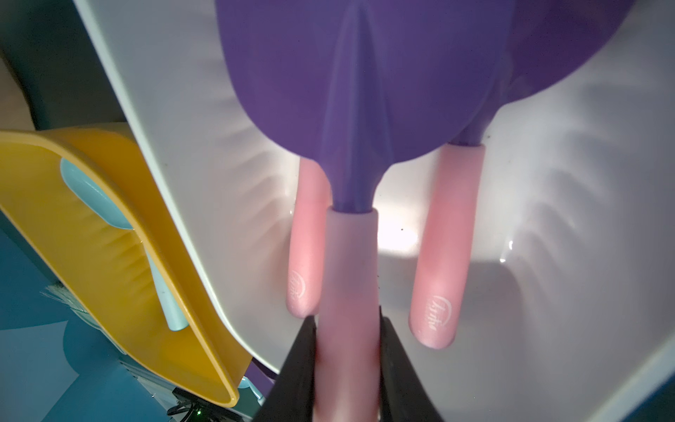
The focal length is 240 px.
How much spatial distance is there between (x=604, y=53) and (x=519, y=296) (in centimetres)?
9.8

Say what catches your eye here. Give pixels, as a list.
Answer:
- purple shovel (351, 91)

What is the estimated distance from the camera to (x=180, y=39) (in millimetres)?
87

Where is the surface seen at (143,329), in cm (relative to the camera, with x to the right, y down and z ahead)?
(-21.0, 13.1, 25.6)

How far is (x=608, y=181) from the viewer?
0.244 feet

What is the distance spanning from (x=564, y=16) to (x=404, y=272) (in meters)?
0.126

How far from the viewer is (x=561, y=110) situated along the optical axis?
0.088m

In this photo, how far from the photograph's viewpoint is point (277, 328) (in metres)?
0.145

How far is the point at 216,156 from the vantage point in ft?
0.357

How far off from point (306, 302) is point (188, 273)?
0.233 ft

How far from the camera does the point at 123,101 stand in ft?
0.258

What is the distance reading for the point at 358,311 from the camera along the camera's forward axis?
0.073 metres

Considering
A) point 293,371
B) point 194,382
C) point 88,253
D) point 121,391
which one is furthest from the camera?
point 121,391

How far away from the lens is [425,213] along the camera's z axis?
12.8cm

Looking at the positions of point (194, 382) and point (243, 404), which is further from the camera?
point (243, 404)

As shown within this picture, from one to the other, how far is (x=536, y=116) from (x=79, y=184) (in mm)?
263

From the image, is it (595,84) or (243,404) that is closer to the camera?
(595,84)

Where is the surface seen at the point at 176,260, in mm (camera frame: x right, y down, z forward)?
(-90, 32, 132)
